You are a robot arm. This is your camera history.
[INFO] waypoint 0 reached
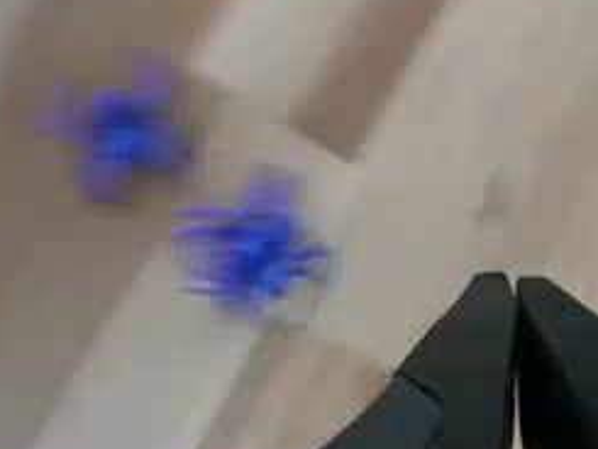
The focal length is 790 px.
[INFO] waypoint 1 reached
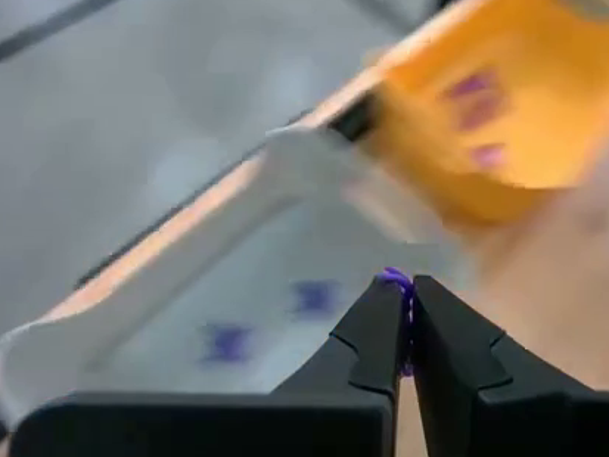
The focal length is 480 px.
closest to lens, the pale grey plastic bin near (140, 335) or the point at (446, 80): pale grey plastic bin near (140, 335)
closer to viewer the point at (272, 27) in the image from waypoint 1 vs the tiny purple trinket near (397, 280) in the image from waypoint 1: tiny purple trinket near (397, 280) in the image from waypoint 1
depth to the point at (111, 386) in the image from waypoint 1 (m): 0.28
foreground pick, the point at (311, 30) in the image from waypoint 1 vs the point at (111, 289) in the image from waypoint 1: point at (111, 289) in the image from waypoint 1
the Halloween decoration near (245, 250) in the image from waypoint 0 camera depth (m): 0.19
